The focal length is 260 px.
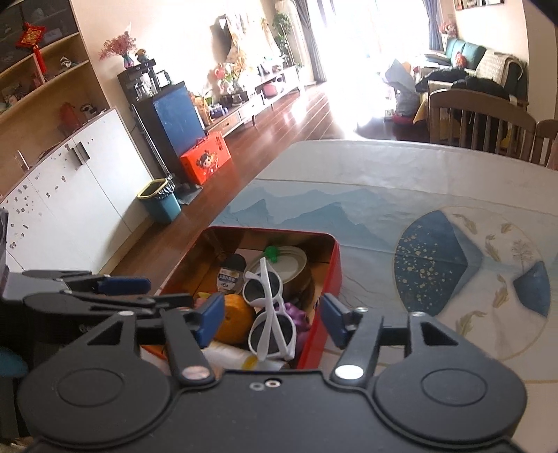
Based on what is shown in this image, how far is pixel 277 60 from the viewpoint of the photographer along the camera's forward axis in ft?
11.067

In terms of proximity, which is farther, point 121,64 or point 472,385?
point 121,64

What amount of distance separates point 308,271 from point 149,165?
2051 mm

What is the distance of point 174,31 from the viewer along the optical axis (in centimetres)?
191.9

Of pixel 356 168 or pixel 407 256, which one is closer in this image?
pixel 407 256

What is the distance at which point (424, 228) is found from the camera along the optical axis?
1.064 feet

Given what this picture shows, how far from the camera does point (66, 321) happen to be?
0.339 ft

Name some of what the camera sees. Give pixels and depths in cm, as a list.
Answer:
- blue mountain-print cloth [398,197]: 38.2 cm
- sunglasses [270,314]: 20.2 cm
- blue bin [160,200]: 175.4 cm

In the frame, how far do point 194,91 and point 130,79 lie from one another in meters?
0.862

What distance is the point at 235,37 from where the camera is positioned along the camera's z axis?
8.464ft

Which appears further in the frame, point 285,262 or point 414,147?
point 414,147

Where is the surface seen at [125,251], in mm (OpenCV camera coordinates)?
(-1139, 99, 1766)

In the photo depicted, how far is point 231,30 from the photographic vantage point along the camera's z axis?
8.161ft

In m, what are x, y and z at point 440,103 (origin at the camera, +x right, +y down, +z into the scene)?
(0.604, -0.490, 0.703)

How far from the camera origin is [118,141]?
1.543m

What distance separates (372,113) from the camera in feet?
8.479

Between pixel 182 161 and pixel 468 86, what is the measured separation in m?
2.256

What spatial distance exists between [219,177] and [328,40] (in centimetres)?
341.6
